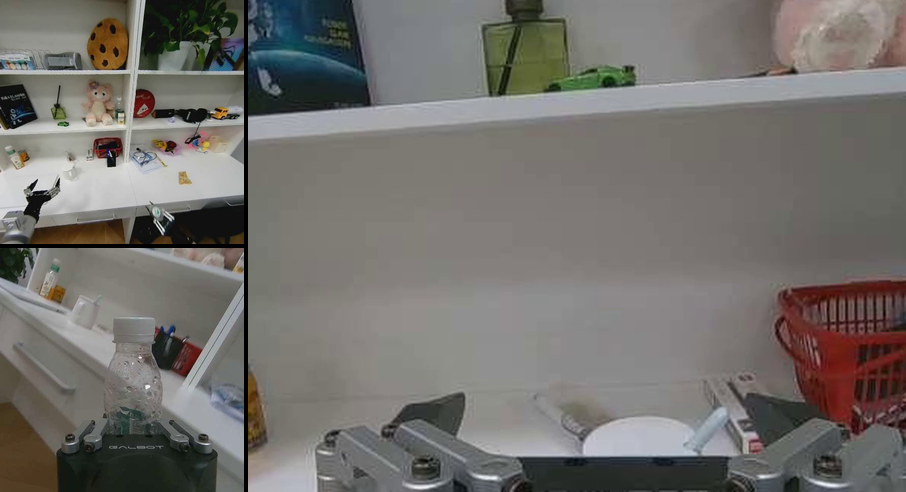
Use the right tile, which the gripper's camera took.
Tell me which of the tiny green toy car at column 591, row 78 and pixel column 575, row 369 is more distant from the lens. pixel column 575, row 369
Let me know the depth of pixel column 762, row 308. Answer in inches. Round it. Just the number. 29
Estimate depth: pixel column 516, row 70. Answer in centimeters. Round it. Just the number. 65
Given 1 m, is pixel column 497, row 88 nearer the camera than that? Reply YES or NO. YES
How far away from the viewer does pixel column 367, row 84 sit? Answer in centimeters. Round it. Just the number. 68
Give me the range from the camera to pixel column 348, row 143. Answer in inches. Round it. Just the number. 28
